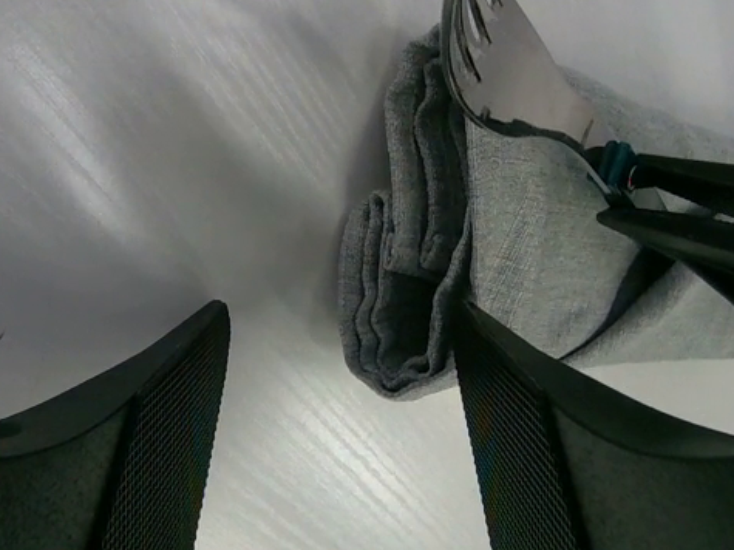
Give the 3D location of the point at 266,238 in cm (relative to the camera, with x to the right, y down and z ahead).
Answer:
(-2.5, -0.9, 14.9)

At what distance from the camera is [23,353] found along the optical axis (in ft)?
0.41

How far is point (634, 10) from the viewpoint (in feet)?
0.66

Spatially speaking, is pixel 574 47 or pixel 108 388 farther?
pixel 574 47

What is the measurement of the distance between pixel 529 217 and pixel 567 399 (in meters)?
0.08

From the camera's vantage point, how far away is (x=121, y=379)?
3.79 inches

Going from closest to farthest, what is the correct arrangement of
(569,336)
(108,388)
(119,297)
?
(108,388)
(119,297)
(569,336)

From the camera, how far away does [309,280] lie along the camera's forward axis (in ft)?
0.53

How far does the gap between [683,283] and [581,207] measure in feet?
0.23

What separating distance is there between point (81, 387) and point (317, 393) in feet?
0.29

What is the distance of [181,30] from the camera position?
122 millimetres

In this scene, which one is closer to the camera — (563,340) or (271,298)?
(271,298)

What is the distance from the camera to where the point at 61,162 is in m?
0.12

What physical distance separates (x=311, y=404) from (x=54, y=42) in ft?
0.36

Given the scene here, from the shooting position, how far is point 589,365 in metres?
0.23

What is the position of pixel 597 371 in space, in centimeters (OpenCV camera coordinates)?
(9.5, 4.0, 25.5)

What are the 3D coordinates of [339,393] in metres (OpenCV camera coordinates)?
(-0.008, 0.034, 0.178)

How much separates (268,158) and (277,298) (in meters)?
0.04

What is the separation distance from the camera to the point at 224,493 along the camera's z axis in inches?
6.52

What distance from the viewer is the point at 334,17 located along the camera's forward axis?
0.14m

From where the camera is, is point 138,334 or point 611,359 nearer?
point 138,334

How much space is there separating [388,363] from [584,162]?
0.08 m

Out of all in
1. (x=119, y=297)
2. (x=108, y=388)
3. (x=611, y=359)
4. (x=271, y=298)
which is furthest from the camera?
(x=611, y=359)
